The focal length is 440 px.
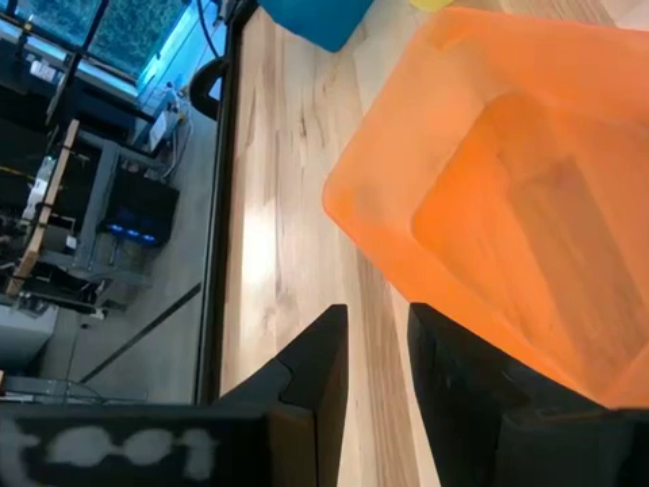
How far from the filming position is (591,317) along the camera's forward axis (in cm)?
18.8

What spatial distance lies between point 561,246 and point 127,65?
204.13 inches

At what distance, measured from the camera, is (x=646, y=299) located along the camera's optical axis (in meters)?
0.174

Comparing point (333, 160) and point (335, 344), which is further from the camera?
point (333, 160)

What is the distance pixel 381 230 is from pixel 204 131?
3.534m

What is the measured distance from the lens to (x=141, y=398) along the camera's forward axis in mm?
2957

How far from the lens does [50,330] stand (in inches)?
208.75

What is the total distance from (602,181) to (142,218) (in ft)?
11.113

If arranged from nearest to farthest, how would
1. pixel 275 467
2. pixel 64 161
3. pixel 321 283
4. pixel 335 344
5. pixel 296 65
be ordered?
1. pixel 275 467
2. pixel 335 344
3. pixel 321 283
4. pixel 296 65
5. pixel 64 161

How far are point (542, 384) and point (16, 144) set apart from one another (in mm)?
4293

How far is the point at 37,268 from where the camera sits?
327.2 cm

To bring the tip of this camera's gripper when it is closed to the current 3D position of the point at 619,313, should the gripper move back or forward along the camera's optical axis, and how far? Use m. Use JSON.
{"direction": "forward", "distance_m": 0.071}

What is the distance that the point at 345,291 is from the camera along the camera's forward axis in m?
0.326

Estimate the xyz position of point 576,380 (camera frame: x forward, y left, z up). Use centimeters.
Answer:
(18.4, -11.0, -6.0)

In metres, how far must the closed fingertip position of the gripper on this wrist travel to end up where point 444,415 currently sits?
0.034

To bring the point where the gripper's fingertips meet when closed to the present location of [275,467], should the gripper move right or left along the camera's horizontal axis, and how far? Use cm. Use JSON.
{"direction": "left", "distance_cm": 1.9}

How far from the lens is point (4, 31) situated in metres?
3.903

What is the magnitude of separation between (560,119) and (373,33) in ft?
0.761

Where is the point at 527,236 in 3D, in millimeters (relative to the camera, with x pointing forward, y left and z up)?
(224, -106, 4)

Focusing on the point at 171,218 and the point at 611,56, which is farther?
the point at 171,218

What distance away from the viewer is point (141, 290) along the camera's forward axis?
11.901ft

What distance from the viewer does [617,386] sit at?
17.2cm

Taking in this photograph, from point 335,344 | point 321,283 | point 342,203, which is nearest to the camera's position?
point 335,344

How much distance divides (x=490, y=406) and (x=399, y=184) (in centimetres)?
22.9

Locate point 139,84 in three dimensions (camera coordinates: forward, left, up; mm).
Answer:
(4638, 1923, 1658)

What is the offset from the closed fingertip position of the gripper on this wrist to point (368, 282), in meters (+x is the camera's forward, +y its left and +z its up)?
(0.201, -0.017, -0.007)

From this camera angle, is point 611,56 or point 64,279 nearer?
point 611,56
